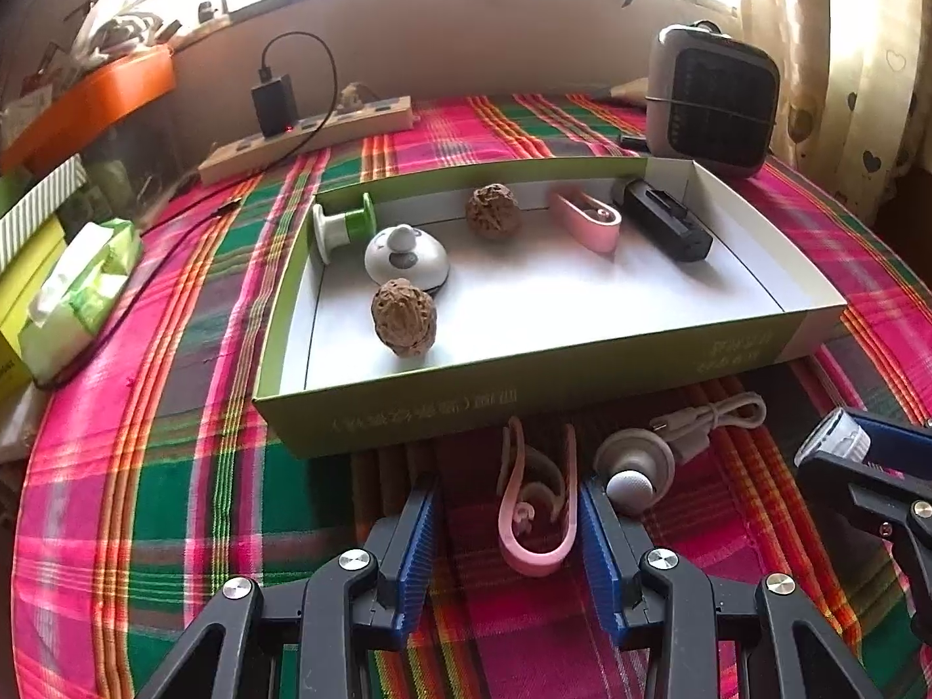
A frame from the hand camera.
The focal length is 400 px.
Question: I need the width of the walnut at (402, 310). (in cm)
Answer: 2.3 centimetres

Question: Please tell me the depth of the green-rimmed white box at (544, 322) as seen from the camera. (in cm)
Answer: 17.1 centimetres

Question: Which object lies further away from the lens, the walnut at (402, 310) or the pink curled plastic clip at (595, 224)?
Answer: the pink curled plastic clip

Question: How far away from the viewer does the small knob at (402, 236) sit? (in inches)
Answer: 6.7 inches

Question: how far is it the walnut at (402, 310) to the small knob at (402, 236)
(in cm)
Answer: 5.2 centimetres

